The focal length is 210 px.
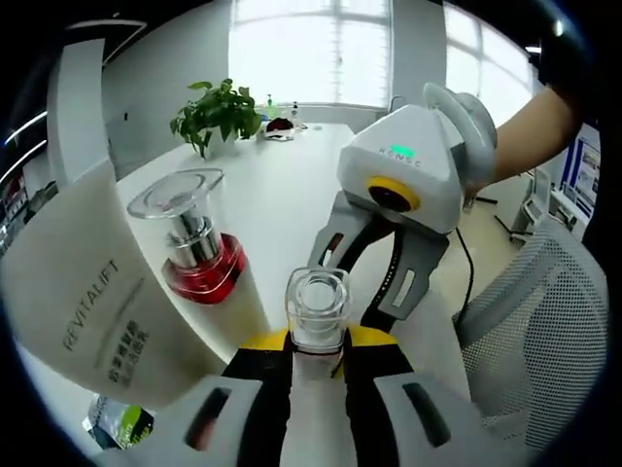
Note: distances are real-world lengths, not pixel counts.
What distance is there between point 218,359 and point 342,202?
13.5cm

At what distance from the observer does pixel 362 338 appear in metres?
0.094

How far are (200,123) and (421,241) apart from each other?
83.0cm

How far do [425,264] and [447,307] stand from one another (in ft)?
0.444

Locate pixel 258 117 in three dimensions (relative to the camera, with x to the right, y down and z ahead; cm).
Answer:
(-24.5, -49.2, 75.4)

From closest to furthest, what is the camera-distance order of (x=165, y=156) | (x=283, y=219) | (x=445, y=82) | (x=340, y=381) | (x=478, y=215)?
(x=340, y=381)
(x=283, y=219)
(x=165, y=156)
(x=445, y=82)
(x=478, y=215)

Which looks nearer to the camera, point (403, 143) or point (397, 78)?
point (403, 143)

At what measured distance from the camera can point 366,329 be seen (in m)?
0.102

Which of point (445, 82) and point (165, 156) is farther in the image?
point (445, 82)

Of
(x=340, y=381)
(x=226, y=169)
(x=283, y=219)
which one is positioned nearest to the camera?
(x=340, y=381)

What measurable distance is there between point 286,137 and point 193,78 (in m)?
1.917

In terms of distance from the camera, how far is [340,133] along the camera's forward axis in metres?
1.108

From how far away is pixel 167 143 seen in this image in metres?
1.996

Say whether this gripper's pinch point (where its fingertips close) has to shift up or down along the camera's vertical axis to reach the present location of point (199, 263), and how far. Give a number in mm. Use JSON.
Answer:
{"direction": "up", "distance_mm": 38}

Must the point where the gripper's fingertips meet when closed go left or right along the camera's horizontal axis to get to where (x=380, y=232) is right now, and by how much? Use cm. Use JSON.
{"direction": "right", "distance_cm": 5.6}

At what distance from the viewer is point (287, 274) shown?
9.83 inches

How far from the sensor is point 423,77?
5.063 ft

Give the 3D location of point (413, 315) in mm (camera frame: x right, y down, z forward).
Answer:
(110, 93, 198)

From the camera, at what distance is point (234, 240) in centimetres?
9.9

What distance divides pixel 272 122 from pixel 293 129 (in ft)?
0.517

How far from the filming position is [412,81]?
62.73 inches

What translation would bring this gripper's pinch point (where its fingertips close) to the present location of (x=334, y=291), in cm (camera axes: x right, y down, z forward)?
(1.1, -2.4, -3.5)

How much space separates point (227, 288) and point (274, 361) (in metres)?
0.038

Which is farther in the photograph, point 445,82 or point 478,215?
point 478,215

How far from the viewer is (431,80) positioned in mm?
1544

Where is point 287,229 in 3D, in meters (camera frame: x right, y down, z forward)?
(-0.046, -0.006, 0.330)

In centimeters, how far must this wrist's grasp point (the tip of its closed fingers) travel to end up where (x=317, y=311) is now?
4.4
